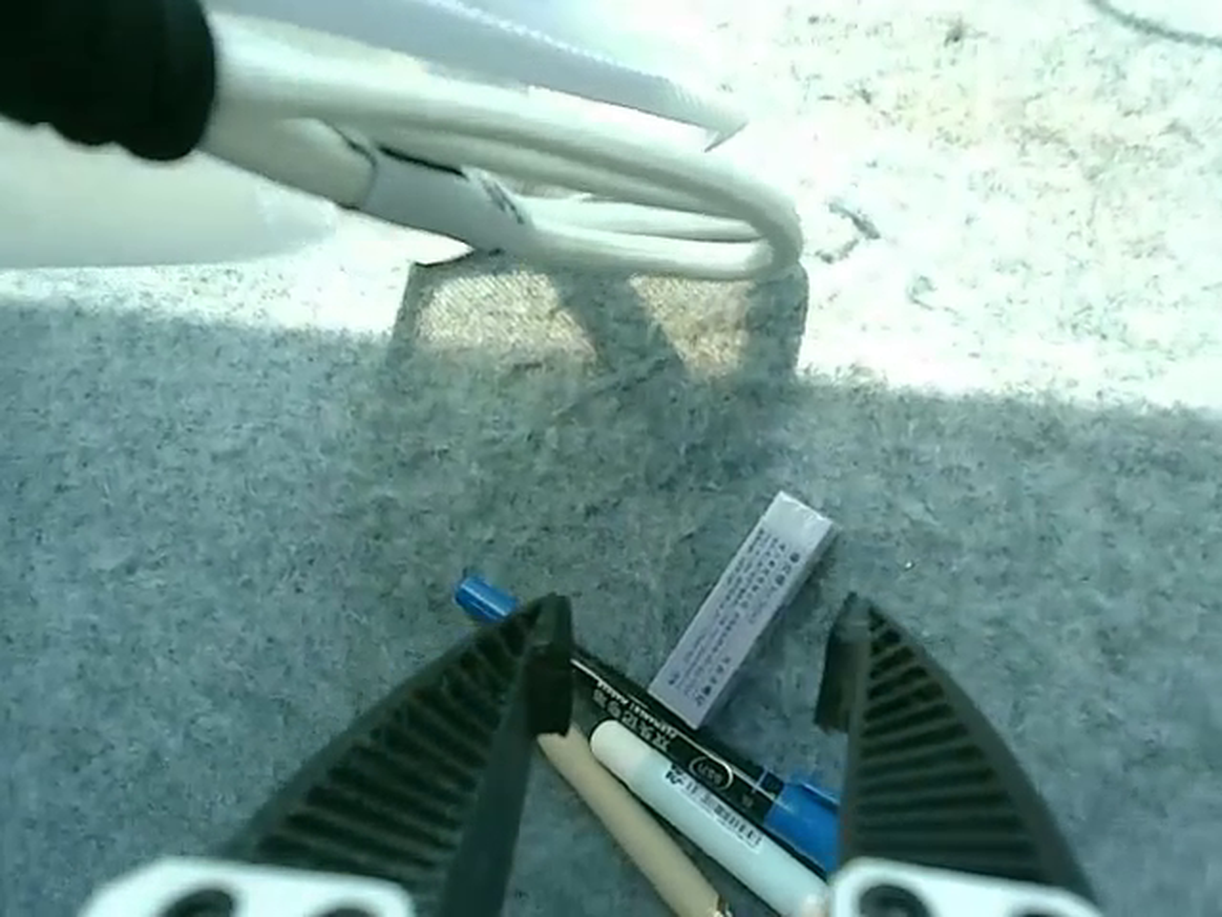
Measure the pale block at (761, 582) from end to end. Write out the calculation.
True span: about 6.1 cm
Endpoints: (673, 712), (812, 508)
Apparent span = sqrt((812 - 673)^2 + (712 - 508)^2) = 247 px
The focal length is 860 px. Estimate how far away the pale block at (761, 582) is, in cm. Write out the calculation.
Distance = focal length * true span / apparent span = 860 * 6.1 / 247 = 21.2 cm
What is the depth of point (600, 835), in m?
0.23
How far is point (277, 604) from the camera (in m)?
0.27
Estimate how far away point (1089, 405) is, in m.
0.21
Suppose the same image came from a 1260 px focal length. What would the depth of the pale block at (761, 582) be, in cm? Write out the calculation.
Distance = focal length * true span / apparent span = 1260 * 6.1 / 247 = 31.1 cm
